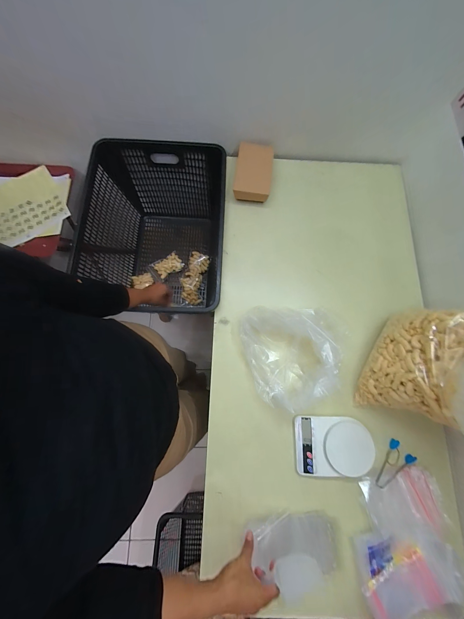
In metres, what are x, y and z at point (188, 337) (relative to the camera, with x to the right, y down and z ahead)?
(-0.258, 0.167, 1.389)

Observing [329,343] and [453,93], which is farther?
[453,93]

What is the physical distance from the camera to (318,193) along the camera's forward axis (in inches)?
30.17

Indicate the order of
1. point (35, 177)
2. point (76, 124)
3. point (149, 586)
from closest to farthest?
point (149, 586) → point (76, 124) → point (35, 177)

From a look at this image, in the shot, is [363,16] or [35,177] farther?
[35,177]

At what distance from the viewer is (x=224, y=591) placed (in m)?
0.37

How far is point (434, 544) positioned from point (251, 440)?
42.3cm

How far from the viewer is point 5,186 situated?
2.730ft

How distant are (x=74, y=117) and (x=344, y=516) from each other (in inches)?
52.62

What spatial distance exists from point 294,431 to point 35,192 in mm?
1140

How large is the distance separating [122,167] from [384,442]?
3.828ft

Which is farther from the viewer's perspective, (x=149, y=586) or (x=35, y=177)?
(x=35, y=177)

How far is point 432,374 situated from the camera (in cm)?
45.7

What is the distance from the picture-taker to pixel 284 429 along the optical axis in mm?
590

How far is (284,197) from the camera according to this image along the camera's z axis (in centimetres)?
76.9

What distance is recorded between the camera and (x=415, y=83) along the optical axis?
1.972 feet

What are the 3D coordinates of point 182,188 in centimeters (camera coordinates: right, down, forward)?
(-19.6, -48.0, 92.7)

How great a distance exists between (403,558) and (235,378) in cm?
51.2

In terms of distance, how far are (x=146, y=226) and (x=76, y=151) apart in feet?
1.08

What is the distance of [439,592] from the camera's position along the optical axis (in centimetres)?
48.2

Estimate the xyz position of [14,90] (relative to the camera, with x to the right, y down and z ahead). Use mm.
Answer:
(-648, -653, 697)

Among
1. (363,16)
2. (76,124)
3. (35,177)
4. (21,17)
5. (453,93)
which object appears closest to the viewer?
(363,16)

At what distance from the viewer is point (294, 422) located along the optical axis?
0.59 meters
